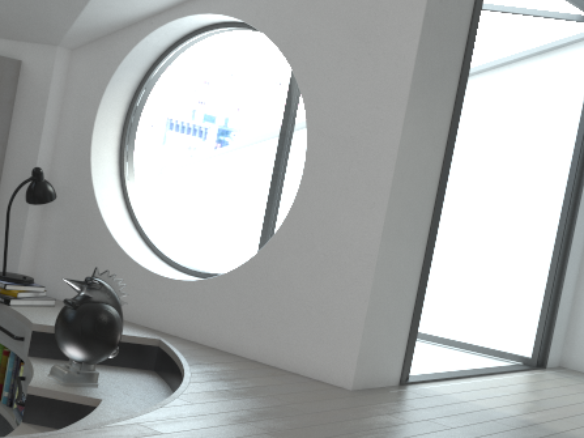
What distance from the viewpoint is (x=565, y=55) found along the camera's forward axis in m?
29.4

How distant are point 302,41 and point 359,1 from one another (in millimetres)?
367

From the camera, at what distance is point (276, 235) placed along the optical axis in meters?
6.01

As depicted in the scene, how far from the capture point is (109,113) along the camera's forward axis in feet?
22.3

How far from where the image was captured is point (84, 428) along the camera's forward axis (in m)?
3.97

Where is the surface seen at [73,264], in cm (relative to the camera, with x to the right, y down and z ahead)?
(-128, 27, 674)

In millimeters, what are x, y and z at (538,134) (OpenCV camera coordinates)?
(6099, -2112, 29522)

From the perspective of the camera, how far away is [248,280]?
6085 millimetres

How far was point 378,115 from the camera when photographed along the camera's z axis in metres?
5.75

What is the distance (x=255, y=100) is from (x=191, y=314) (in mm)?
30984

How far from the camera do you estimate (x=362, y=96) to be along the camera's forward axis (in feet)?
19.0

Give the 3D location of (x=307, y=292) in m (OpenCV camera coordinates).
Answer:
(0.08, 0.37, 5.89)

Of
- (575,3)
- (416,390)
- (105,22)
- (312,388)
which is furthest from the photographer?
(575,3)

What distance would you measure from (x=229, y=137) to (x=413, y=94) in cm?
3134

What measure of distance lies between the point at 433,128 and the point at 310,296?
41.4 inches

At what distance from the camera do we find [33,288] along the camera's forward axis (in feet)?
21.0

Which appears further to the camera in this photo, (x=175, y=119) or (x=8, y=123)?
(x=175, y=119)

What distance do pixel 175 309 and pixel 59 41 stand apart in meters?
1.73

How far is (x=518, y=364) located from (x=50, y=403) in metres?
3.81

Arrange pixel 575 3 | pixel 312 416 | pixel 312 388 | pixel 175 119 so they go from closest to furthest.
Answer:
pixel 312 416
pixel 312 388
pixel 575 3
pixel 175 119

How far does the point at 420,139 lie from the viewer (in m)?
5.86

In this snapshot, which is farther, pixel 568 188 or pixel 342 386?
pixel 568 188

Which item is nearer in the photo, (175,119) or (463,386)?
(463,386)
